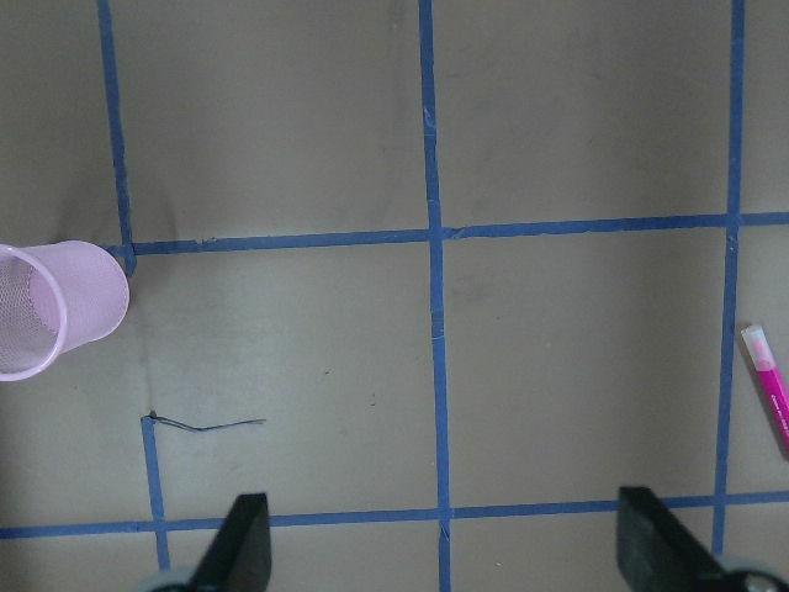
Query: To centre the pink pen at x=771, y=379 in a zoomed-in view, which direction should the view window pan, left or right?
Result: Right
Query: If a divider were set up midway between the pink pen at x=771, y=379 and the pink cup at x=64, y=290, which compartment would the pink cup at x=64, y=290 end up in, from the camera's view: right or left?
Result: Left
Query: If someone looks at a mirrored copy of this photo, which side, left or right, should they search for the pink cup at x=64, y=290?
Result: Right
